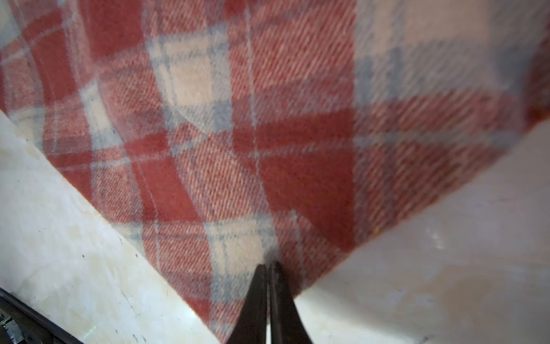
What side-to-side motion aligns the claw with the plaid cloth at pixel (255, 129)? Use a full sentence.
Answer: Seen from the wrist camera, the plaid cloth at pixel (255, 129) is offset from the fingertips by 4 mm left.
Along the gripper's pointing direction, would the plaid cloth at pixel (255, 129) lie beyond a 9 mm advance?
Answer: Yes.
